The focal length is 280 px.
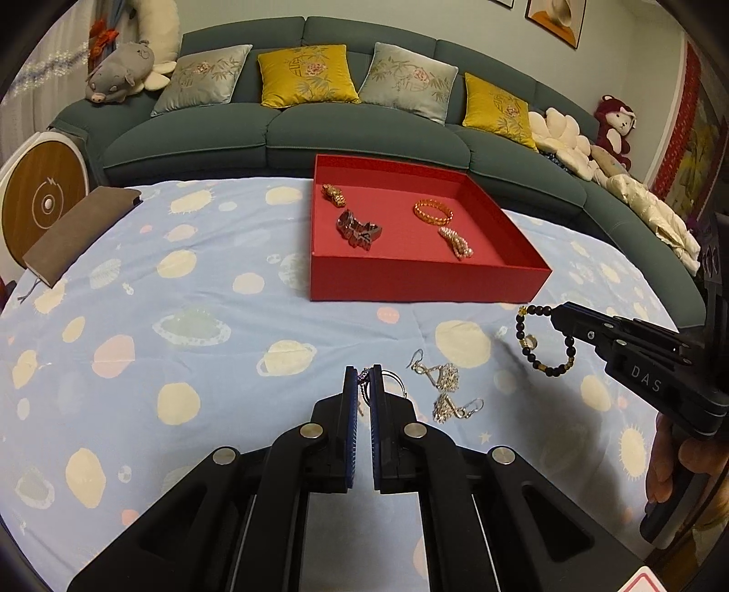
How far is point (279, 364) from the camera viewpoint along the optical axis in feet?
0.630

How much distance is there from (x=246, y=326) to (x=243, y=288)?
0.143 feet

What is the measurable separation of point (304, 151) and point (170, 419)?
85.2cm

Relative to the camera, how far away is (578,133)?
1.197 m

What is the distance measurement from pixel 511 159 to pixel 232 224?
3.481ft

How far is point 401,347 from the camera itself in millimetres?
220

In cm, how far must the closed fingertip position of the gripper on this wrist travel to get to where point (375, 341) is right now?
9.0

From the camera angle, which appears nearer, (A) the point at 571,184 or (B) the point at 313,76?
(B) the point at 313,76

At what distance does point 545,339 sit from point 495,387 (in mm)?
100

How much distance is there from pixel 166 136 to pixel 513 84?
1.773 metres

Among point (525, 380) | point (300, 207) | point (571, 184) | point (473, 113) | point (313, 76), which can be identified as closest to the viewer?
point (525, 380)

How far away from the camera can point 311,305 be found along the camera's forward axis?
0.767 feet

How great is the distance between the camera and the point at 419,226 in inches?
13.78

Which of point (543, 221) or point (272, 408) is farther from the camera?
point (543, 221)

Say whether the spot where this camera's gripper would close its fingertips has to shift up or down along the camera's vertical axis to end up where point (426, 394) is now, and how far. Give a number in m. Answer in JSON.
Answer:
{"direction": "down", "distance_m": 0.029}

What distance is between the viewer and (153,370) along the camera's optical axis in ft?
0.535

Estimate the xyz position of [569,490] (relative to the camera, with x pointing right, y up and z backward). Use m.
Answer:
(0.162, -0.147, -0.144)

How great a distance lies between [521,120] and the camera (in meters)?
1.051

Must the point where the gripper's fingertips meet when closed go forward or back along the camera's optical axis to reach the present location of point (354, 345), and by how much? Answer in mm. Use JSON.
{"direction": "forward", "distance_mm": 83}

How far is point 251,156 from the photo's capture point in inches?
30.33

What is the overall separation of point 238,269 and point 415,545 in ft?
0.870

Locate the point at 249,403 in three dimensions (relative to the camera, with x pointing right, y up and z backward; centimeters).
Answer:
(-7.7, -6.4, -16.8)

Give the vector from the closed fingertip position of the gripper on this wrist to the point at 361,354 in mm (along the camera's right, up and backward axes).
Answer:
(-3, -1, -79)

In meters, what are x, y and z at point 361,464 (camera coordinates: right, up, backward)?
(-0.003, -0.097, -0.154)

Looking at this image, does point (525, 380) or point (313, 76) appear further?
point (313, 76)

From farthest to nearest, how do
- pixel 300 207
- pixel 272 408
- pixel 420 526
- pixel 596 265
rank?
pixel 596 265 → pixel 300 207 → pixel 272 408 → pixel 420 526

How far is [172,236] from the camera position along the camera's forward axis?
266 mm
